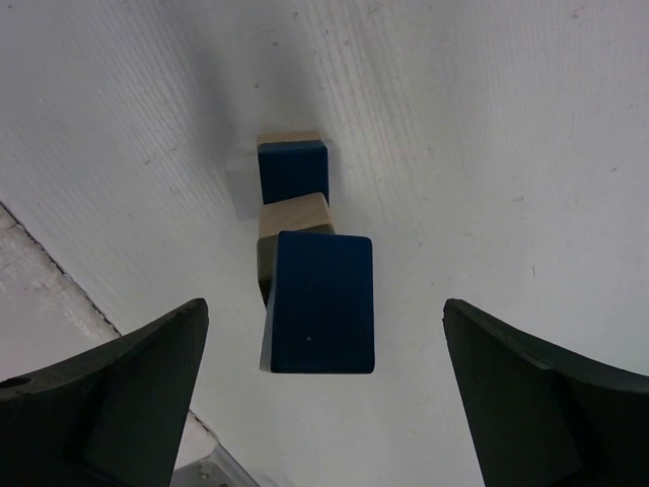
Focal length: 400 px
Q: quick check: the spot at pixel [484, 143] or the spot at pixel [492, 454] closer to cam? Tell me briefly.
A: The spot at pixel [492, 454] is nearer the lens.
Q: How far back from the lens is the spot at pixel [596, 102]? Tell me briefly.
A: 22.3 cm.
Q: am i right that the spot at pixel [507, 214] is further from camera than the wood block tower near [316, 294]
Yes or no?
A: Yes
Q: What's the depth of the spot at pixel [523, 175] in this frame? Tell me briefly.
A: Close to 24.0 cm.
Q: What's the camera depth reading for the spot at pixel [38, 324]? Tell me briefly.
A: I'd estimate 22.3 cm.
